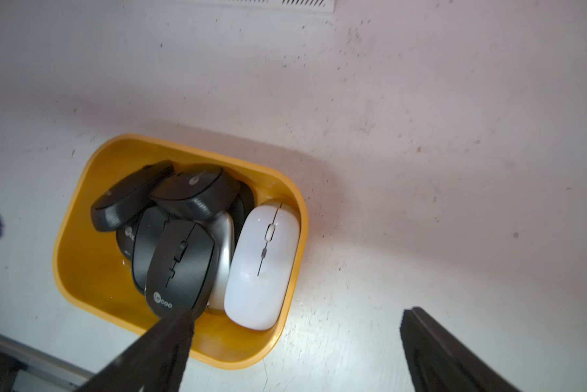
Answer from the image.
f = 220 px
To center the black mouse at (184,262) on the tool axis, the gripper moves 114 mm left and 59 mm down.
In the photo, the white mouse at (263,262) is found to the left of the gripper.
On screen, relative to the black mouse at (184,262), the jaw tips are lower.
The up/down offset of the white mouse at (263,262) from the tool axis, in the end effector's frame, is 58 mm down.
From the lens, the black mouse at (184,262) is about 211 mm away.
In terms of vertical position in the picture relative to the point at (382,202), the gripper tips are further down.
